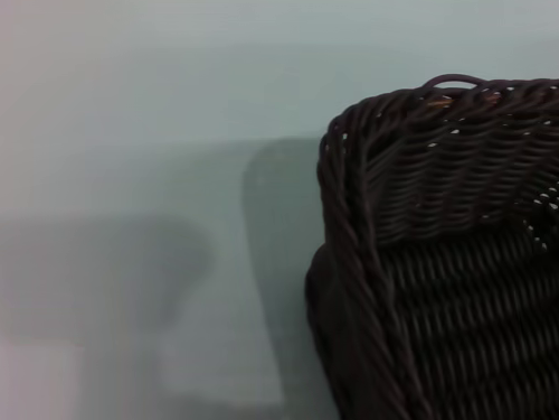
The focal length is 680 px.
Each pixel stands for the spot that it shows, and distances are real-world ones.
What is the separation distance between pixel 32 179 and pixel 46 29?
3.93 inches

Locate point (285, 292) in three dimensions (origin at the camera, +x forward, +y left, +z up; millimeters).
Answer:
(369, -3, -45)

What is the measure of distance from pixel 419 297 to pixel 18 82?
25.3cm

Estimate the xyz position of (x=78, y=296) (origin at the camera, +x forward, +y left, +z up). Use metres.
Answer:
(0.343, 0.099, -0.043)

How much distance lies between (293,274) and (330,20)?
187 mm

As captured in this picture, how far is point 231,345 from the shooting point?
35.0 centimetres

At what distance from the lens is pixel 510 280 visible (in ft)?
1.286

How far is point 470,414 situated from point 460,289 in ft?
0.221

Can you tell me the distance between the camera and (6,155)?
1.197 ft

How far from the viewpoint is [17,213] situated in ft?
1.158

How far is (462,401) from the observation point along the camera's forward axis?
35.3 centimetres

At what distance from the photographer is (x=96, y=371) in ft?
1.084

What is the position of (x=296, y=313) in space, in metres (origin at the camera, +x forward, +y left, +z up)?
(0.366, -0.009, -0.055)

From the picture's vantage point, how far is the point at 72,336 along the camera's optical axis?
334 millimetres

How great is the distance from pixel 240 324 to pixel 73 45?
7.56 inches

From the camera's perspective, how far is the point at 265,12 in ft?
1.474

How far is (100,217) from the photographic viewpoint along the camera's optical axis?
1.187 ft

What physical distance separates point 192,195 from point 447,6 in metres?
0.248
